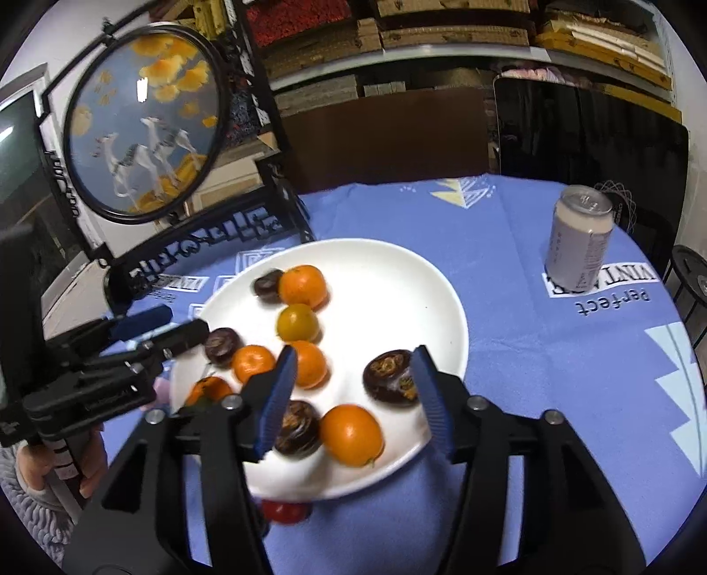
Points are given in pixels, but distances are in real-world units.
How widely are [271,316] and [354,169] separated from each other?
874 mm

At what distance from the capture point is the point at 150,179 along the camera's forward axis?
0.951ft

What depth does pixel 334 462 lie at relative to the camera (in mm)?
145

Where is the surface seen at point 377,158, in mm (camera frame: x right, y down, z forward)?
(88, -459, 950)

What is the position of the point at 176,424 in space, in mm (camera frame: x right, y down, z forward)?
(-60, 49, 68)

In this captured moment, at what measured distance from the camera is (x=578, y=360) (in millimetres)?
154

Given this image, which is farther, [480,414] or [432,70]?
[432,70]

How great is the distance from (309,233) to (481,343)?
0.830ft

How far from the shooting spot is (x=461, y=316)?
0.182 meters

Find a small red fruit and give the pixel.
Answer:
(285,511)

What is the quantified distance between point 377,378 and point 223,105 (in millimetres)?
359

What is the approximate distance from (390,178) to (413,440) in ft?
3.217

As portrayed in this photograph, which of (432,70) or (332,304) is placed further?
(432,70)

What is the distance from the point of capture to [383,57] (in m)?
0.712

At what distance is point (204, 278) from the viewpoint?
1.235 ft

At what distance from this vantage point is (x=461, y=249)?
29.2cm

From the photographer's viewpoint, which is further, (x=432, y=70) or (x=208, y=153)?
(x=432, y=70)

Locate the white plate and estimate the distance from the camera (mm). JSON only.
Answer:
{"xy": [398, 283], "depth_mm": 253}

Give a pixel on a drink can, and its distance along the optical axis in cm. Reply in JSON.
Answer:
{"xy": [579, 239], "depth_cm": 16.9}

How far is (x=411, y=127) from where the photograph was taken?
2.757 ft

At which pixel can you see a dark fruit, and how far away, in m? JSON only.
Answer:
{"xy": [391, 376], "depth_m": 0.166}
